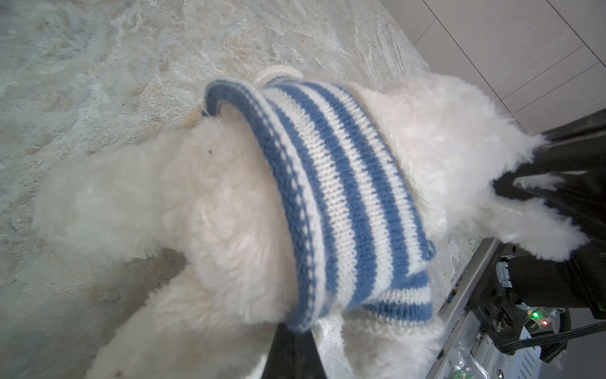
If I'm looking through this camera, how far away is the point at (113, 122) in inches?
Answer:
Its depth is about 7.4 in.
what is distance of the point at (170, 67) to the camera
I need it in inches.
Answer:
Somewhere near 9.1 in.
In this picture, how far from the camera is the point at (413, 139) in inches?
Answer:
About 3.6 in from the camera.
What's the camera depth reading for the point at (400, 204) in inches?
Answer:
Around 3.0 in.
